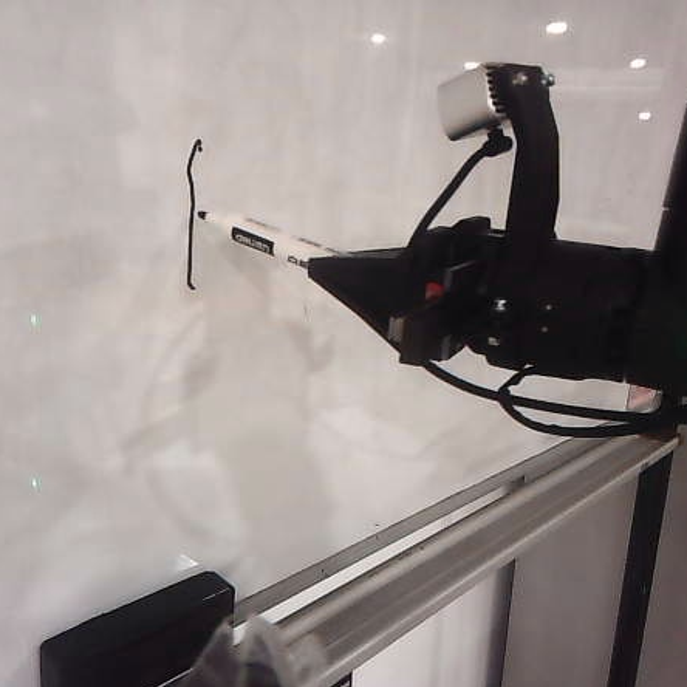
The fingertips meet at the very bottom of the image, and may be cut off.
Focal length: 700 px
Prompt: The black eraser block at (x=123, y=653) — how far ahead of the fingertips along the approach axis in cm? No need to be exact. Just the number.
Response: 22

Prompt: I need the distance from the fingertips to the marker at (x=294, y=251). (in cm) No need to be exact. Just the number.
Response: 29

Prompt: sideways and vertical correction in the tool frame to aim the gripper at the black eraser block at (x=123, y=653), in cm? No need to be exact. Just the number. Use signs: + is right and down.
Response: -10, 27

